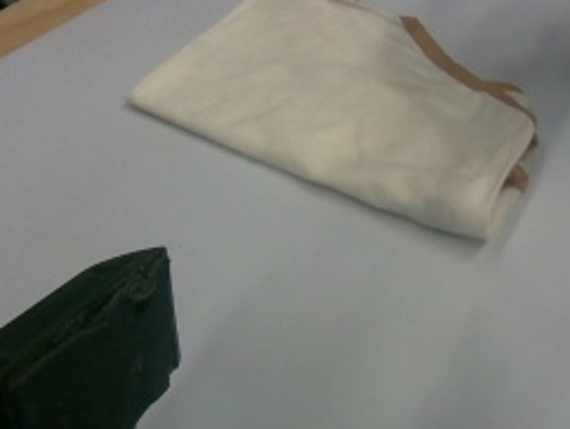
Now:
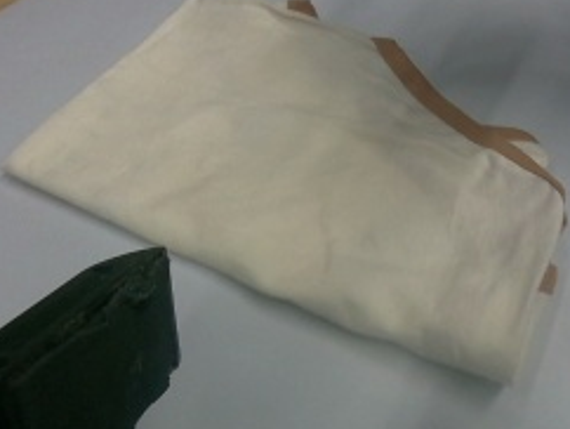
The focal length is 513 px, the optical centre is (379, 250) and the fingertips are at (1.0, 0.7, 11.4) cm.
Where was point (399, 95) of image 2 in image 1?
[418, 57]
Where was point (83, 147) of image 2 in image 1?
[183, 86]
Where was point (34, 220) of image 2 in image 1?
[147, 135]
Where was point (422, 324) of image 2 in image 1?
[425, 195]
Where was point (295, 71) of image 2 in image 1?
[340, 39]
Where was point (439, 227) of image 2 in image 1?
[442, 141]
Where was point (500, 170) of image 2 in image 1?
[490, 106]
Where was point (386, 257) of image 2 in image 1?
[402, 159]
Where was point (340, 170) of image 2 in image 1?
[371, 105]
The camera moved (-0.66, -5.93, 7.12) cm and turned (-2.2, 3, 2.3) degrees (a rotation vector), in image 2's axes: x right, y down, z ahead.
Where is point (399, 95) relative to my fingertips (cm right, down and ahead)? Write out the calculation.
Match in image 1: (418, 57)
Lens distortion: small
With the camera's turn undone = (418, 57) rotated by (2.2, -3, -2.3) degrees = (383, 34)
Shift in y = 34 − 95 = -61 px
Pixels from centre = 34 − 250 = -216 px
Depth = (focal length × move down − pixels from centre × move ahead) / shift = (513 × (-5.93) − (-216) × 7.12) / (-61) = (-3042.09 − (-1537.92)) / (-61) = -1504.17 / (-61) = 24.7 cm
Right of the camera = (x − centre x) × depth / focal length = (399 − 379) × 24.7 / 513 = 1.0 cm
Down from the camera = (y − centre y) × depth / focal length = (95 − 250) × 24.7 / 513 = -7.5 cm
From the fingertips = (right, down, depth) − fingertips = (1.0, -7.5, 24.7) − (1.0, 0.7, 11.4) = (0.0, -8.2, 13.3) cm
Between the fingers? no
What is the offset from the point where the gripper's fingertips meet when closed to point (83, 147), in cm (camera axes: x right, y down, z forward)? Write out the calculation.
Match in image 1: (183, 86)
Lens distortion: small
With the camera's turn undone = (183, 86) rotated by (2.2, -3, -2.3) degrees = (142, 69)
Shift in y = 69 − 147 = -78 px
Pixels from centre = 69 − 250 = -181 px
Depth = (focal length × move down − pixels from centre × move ahead) / shift = (513 × (-5.93) − (-181) × 7.12) / (-78) = (-3042.09 − (-1288.72)) / (-78) = -1753.37 / (-78) = 22.5 cm
Right of the camera = (x − centre x) × depth / focal length = (83 − 379) × 22.5 / 513 = -13.0 cm
Down from the camera = (y − centre y) × depth / focal length = (147 − 250) × 22.5 / 513 = -4.5 cm
From the fingertips = (right, down, depth) − fingertips = (-13.0, -4.5, 22.5) − (1.0, 0.7, 11.4) = (-14.0, -5.2, 11.1) cm
Between the fingers? no
